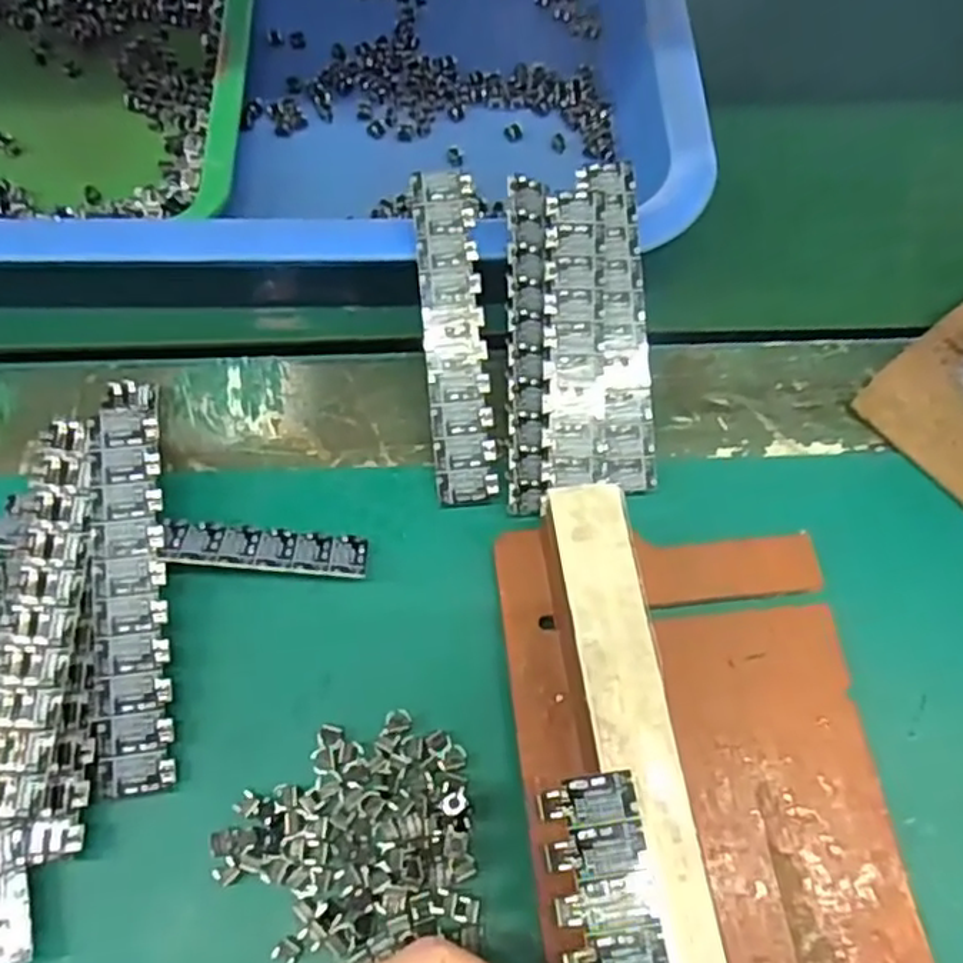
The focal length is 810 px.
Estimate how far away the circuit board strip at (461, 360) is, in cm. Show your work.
Opposite edges: (440, 172), (470, 504)
Actual size ≈ 10.9 cm
Size in the image = √((470 - 440)² + (504 - 172)²) = 333 px
Distance from the camera = focal length · actual size / size in the image = 810 · 10.9 / 333 = 26.5 cm
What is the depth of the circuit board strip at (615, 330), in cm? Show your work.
Opposite edges: (605, 164), (632, 493)
Actual size ≈ 10.8 cm
Size in the image = √((632 - 605)² + (493 - 164)²) = 330 px
Distance from the camera = focal length · actual size / size in the image = 810 · 10.8 / 330 = 26.5 cm
